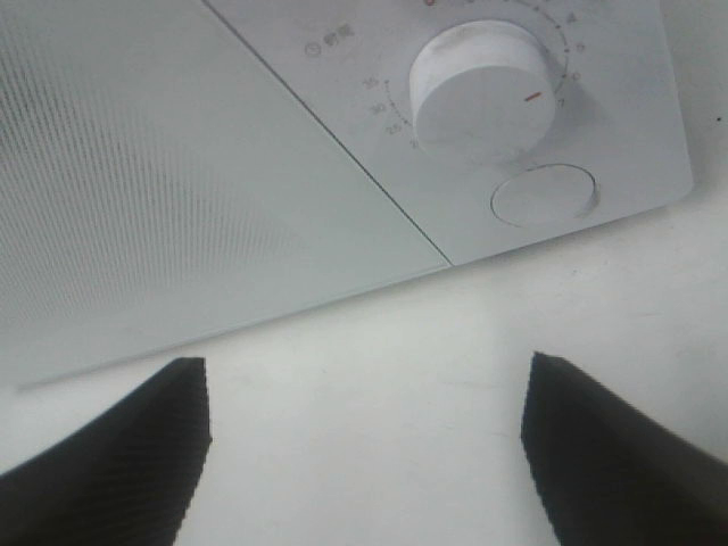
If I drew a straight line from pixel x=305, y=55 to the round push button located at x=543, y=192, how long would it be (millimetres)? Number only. 98
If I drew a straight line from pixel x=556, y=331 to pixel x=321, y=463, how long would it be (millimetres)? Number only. 115
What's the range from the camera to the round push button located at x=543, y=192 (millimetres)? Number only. 200
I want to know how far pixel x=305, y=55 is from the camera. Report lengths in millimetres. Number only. 150
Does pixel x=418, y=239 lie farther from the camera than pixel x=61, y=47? Yes
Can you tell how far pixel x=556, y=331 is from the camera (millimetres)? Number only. 223
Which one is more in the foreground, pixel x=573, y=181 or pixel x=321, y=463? pixel x=573, y=181
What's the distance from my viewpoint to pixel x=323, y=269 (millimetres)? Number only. 245
